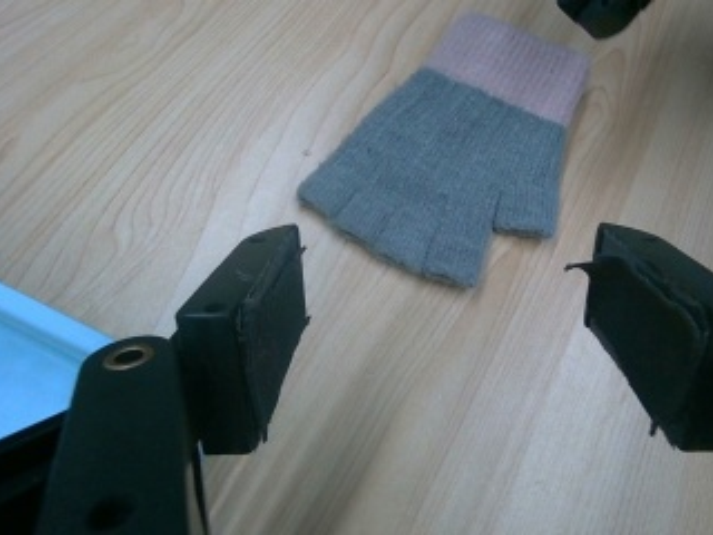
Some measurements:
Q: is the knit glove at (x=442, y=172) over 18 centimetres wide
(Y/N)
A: N.
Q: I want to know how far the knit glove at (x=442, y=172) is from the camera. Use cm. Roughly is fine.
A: 24 centimetres.
